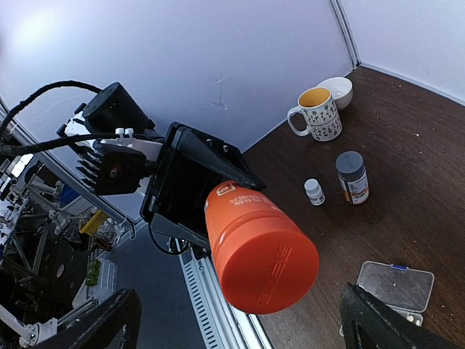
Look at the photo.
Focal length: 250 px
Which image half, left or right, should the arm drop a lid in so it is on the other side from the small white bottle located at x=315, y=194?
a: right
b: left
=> b: left
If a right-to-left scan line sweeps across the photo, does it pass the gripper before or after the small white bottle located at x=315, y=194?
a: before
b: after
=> b: after
